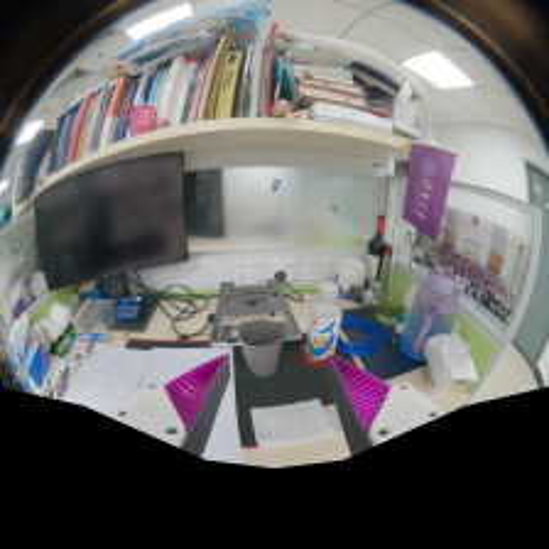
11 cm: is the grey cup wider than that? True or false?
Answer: False
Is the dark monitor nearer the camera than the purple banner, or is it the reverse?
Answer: purple banner
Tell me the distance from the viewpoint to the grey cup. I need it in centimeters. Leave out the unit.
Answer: 35.8
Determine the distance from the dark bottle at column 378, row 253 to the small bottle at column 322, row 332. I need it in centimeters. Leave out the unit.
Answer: 38.6
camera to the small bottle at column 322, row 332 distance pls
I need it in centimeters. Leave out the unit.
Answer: 39.8
